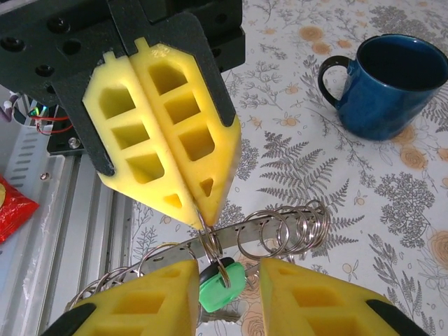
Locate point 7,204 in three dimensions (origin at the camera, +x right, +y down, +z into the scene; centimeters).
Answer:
(-22.4, 3.7, 27.6)

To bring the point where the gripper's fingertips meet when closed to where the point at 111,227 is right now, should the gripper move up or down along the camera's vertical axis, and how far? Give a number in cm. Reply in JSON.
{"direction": "down", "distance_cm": 2.7}

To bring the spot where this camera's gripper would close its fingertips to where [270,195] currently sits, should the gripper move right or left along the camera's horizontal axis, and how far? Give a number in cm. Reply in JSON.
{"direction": "right", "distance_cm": 4.7}

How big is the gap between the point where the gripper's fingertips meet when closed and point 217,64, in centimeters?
10.0

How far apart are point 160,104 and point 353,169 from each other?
274 millimetres

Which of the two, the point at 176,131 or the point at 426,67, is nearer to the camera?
the point at 176,131

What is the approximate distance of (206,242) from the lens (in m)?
0.108

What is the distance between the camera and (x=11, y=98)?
36.9cm

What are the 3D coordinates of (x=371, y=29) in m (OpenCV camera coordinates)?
(0.239, -0.227, 0.443)

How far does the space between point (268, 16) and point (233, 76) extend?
6.45 inches

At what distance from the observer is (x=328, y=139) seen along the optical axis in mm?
330

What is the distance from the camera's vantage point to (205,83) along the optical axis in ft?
0.299

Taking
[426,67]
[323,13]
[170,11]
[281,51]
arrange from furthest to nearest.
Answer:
[323,13], [281,51], [426,67], [170,11]

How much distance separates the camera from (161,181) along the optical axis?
92 millimetres

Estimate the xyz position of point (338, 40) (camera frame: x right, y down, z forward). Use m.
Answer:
(0.179, -0.203, 0.431)

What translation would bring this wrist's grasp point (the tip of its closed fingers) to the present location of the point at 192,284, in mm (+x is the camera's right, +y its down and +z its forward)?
(-11, -1, -11)

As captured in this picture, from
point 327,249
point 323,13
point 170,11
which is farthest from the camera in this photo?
point 323,13

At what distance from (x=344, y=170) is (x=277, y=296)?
0.270 meters

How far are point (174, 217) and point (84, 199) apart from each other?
0.248 metres

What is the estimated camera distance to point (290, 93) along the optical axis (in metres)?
0.373

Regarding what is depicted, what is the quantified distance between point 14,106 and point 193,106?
40.0 centimetres

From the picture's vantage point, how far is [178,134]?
0.092 m

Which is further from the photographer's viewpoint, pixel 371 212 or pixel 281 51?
pixel 281 51

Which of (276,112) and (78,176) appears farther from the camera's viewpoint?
(276,112)

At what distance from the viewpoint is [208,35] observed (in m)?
0.124

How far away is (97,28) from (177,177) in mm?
57

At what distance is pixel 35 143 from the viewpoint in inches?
13.45
